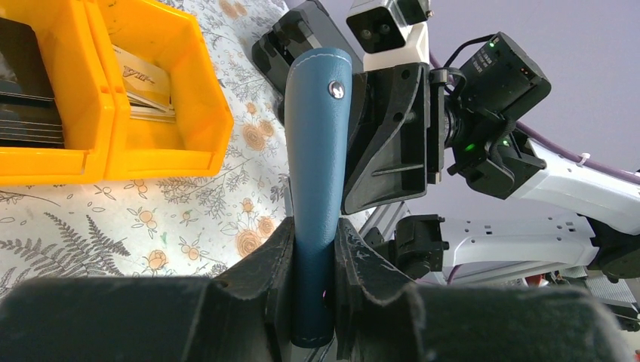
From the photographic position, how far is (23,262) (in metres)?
0.235

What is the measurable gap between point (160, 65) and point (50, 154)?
7.58 inches

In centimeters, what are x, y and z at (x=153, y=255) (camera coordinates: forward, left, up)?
(30.8, 16.0, -6.8)

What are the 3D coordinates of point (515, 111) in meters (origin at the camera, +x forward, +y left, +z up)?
(0.292, -0.177, 0.067)

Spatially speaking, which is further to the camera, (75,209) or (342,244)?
(75,209)

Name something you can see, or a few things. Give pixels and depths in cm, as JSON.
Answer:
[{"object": "card holder", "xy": [317, 151], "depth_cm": 11.4}, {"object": "credit cards", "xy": [30, 105], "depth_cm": 26.6}]

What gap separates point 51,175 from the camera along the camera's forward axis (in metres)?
0.240

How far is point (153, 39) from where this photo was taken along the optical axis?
355mm

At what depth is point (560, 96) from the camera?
0.628m

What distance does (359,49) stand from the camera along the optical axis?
75.9cm

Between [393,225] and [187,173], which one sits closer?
[187,173]

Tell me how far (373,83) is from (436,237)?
296mm

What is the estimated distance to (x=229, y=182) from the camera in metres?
0.417

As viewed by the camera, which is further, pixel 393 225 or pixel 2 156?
pixel 393 225

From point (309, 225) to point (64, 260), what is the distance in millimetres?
248

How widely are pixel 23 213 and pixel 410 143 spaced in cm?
30.2

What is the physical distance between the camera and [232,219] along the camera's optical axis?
0.397 meters

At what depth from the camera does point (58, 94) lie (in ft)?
0.911
